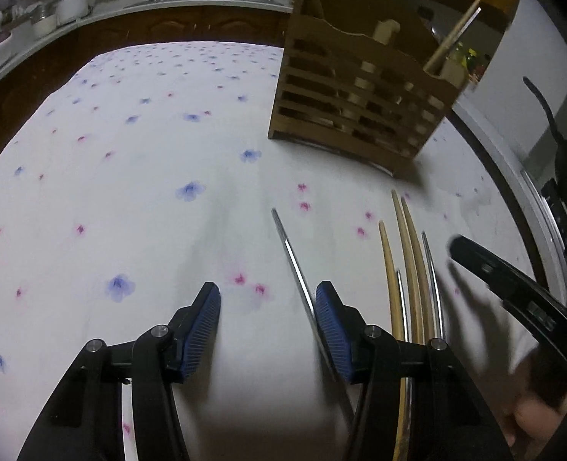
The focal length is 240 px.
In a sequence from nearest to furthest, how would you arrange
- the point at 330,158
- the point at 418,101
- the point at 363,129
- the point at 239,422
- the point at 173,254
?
the point at 239,422 → the point at 173,254 → the point at 418,101 → the point at 363,129 → the point at 330,158

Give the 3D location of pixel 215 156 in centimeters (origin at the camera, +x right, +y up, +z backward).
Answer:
(-5.3, 5.9, -17.4)

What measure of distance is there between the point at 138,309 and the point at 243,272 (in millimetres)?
65

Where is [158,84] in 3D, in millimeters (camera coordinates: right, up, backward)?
(-150, 180, -219)

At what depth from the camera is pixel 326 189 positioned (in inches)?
7.21

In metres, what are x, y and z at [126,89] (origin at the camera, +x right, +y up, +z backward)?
(-0.190, 0.175, -0.203)

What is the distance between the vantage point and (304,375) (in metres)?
0.11

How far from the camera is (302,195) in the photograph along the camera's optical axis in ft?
0.57

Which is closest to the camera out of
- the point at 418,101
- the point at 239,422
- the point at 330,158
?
the point at 239,422

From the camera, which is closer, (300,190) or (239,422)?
(239,422)

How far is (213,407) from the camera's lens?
0.09 meters

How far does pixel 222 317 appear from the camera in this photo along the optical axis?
11.7cm

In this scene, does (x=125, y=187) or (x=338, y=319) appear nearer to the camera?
(x=338, y=319)

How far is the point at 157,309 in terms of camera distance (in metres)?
0.11

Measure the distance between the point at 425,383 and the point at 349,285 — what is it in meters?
0.09

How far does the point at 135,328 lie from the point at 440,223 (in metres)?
0.27

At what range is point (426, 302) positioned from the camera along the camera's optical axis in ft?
0.49

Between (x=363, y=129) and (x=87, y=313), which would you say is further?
(x=363, y=129)

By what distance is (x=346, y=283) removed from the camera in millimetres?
145

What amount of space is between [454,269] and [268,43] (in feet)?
3.92

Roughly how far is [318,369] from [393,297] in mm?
72

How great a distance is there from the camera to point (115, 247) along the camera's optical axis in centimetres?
11.8

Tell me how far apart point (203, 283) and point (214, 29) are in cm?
119.2
